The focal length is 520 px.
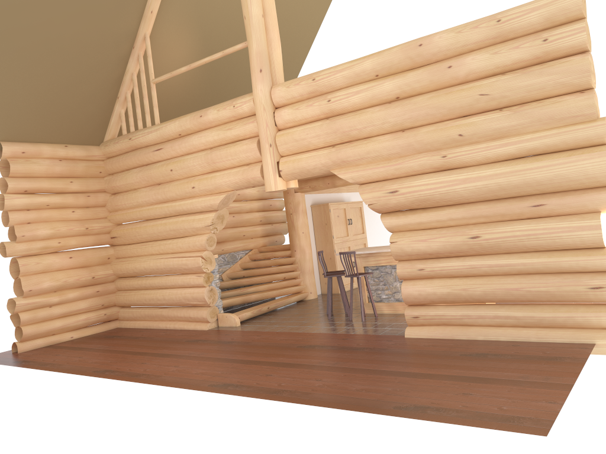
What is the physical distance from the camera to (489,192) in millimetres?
7280

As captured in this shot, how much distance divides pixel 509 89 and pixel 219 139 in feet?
18.1

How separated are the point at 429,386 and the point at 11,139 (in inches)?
386

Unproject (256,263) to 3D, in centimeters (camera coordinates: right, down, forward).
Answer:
(-120, 96, 1355)

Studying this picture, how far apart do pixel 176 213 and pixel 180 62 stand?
4.13m

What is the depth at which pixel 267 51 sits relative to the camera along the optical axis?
9.55m

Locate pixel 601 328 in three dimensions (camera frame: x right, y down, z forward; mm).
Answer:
(3788, 1295, 6659)

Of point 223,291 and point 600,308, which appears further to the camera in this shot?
point 223,291

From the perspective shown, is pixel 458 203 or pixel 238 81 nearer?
pixel 458 203

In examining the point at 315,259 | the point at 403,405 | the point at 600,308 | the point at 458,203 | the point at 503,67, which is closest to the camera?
the point at 403,405

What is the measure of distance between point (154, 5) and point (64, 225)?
522 centimetres

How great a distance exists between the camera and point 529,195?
23.5 ft

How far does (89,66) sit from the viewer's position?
444 inches

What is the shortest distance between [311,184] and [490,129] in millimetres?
6352

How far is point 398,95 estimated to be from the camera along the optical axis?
26.7 ft

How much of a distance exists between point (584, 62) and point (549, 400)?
13.7 feet

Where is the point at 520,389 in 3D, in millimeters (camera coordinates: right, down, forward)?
(2201, 1650, 5310)

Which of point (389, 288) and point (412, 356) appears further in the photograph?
point (389, 288)

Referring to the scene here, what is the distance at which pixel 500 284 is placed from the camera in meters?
7.27

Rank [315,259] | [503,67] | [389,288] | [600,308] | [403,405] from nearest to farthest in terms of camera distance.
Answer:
[403,405]
[600,308]
[503,67]
[389,288]
[315,259]

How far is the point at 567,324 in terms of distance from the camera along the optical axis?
270 inches

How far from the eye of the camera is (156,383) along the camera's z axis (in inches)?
283

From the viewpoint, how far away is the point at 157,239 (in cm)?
1184
